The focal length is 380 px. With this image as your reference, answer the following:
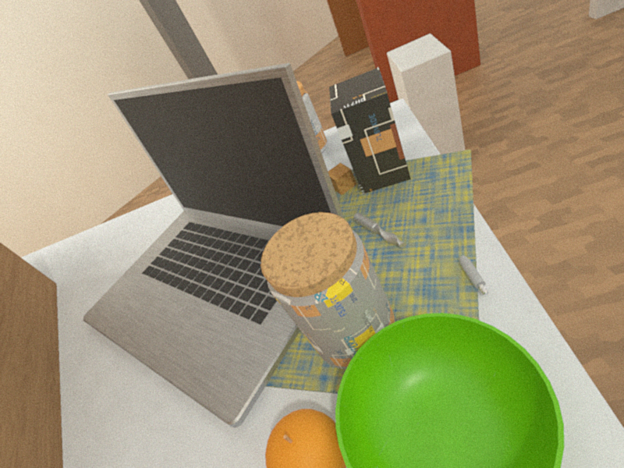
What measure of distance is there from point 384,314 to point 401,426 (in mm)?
89

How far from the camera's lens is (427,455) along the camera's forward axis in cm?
28.7

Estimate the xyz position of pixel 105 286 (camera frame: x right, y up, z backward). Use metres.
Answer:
(-0.339, -0.087, -0.629)

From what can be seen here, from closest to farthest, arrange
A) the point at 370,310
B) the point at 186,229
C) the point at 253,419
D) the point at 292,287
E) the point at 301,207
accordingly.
the point at 292,287, the point at 370,310, the point at 253,419, the point at 301,207, the point at 186,229

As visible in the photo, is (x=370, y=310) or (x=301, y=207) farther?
(x=301, y=207)

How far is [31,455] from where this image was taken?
1.277 feet

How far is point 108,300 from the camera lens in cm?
57.3

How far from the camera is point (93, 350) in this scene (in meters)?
0.529

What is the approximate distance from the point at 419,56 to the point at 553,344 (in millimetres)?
1519

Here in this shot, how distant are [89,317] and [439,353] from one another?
497mm

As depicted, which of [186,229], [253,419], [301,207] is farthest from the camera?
[186,229]

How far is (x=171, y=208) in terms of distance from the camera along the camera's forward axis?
2.391 ft

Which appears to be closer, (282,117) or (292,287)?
(292,287)

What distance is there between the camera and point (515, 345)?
0.886 ft

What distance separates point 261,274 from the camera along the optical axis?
0.481 m

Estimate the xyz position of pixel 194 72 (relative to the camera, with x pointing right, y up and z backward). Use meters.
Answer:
(-0.765, 1.049, -2.493)

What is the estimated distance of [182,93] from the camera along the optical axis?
0.447 meters

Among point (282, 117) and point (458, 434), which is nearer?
point (458, 434)

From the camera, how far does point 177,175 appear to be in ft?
1.952

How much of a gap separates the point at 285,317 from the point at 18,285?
17.73 inches

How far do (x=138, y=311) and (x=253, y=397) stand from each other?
245mm

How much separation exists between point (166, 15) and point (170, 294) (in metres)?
2.445

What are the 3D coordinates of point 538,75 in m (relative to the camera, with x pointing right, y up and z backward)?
(1.276, 0.894, -2.155)
